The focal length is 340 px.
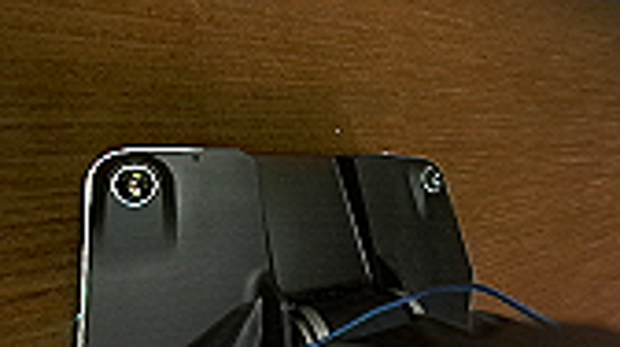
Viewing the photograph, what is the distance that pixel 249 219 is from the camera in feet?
1.655

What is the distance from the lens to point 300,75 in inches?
35.40

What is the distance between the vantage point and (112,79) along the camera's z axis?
73.3 centimetres

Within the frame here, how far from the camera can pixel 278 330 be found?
420 mm

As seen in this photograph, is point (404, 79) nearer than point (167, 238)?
No

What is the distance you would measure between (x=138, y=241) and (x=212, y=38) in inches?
24.18

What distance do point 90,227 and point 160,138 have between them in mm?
262

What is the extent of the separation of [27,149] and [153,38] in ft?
1.295

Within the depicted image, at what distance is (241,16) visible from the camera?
889mm

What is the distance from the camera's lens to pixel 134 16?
0.812m

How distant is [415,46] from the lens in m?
1.039

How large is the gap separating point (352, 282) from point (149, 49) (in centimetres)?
71.1

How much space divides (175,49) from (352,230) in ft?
2.049

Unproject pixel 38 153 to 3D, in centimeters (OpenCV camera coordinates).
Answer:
(-47.1, -3.5, 57.8)

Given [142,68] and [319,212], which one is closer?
[319,212]

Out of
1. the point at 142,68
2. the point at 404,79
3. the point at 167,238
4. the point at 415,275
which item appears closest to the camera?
the point at 167,238

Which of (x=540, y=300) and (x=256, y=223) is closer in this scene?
(x=256, y=223)

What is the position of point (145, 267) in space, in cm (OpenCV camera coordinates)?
(-21.3, 12.3, 43.3)

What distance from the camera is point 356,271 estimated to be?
58.1cm

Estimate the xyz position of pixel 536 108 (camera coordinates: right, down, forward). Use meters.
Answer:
(0.847, -0.240, 1.245)

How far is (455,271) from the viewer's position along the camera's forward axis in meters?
0.652

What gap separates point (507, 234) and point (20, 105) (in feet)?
4.290

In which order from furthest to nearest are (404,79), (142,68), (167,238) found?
(404,79)
(142,68)
(167,238)
